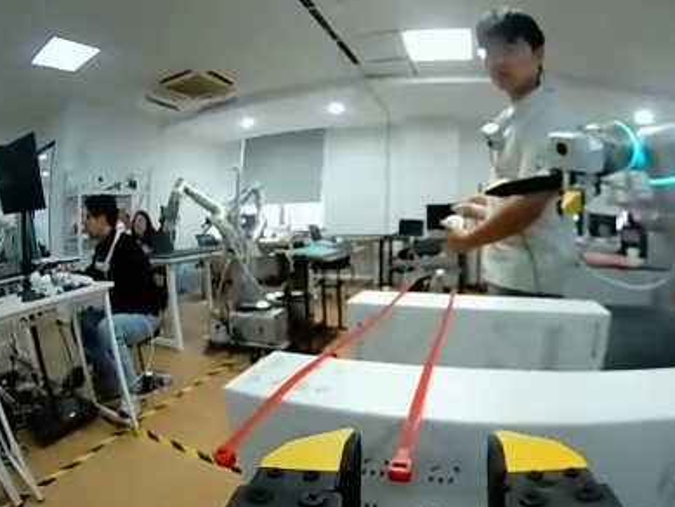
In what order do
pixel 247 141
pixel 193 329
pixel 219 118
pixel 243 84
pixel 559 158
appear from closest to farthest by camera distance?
pixel 559 158, pixel 193 329, pixel 243 84, pixel 219 118, pixel 247 141

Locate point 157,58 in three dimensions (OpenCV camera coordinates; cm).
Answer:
(-182.1, -180.9, 283.1)

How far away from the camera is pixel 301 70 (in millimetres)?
3567

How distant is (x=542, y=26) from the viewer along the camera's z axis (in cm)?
222.9

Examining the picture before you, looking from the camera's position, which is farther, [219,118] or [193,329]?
[219,118]

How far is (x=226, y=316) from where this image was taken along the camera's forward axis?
2.95m

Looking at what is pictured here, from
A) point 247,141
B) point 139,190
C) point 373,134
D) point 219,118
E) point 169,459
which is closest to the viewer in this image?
point 169,459

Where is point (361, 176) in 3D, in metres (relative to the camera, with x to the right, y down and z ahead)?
(0.337, -1.155, 5.440)

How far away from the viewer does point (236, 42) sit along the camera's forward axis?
2.81 meters

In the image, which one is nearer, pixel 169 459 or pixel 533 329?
pixel 533 329

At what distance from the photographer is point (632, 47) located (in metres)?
2.07

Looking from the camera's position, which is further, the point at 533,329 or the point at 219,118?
the point at 219,118

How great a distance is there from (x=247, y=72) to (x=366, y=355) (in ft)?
12.69

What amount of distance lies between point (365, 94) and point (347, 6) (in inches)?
69.64

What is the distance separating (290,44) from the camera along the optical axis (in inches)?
116.22

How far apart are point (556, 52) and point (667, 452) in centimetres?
368.5

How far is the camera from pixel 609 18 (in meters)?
1.79

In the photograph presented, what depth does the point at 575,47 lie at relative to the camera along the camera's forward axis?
2420 millimetres

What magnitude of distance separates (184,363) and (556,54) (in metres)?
4.13

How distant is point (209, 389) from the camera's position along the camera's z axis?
2.07 metres

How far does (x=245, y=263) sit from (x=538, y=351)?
2722 millimetres

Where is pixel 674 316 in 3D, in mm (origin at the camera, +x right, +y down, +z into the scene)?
(739, 136, 556)

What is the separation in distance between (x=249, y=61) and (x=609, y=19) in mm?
3216
